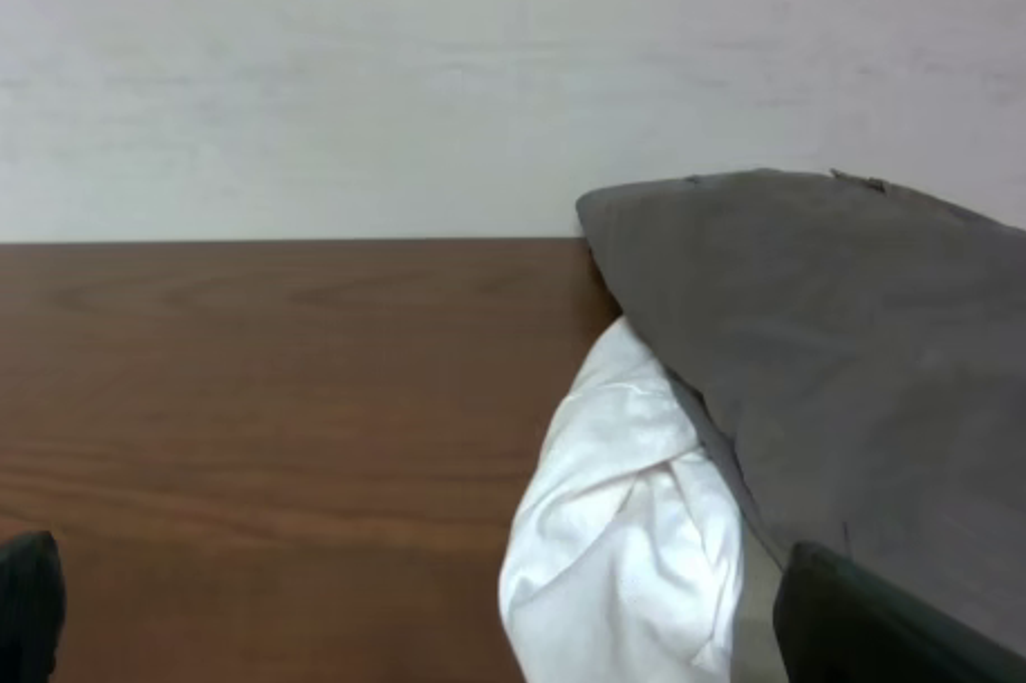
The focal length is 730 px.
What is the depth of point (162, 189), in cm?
62.5
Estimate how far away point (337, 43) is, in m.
0.551
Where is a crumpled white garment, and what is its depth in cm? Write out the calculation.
Pixel: (628, 536)
Edge pixels: (514, 525), (744, 535)
Size in pixels = √((744 − 514)² + (535 − 525)²) = 230 px
True size ≈ 9.2 cm
Distance from the camera = focal length × true size / size in pixels = 730 × 9.2 / 230 = 29.2 cm
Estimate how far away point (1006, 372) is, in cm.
30.5
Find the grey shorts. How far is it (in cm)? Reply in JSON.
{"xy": [874, 357], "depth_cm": 32.2}
